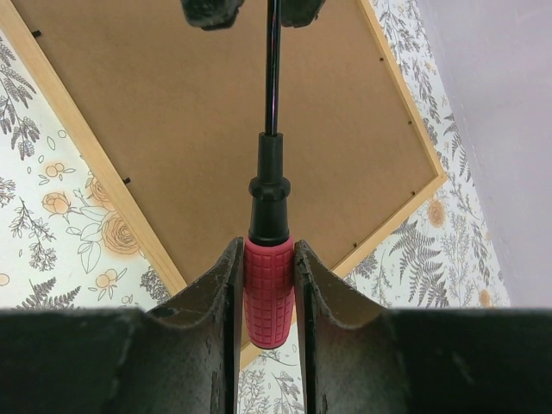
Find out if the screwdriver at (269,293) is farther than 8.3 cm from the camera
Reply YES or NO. YES.
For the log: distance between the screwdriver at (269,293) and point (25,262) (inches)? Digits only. 8.7
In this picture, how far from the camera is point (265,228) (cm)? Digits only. 12.7
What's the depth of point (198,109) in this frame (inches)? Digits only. 12.9
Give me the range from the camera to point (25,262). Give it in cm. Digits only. 25.4
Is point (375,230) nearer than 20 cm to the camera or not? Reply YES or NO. NO.
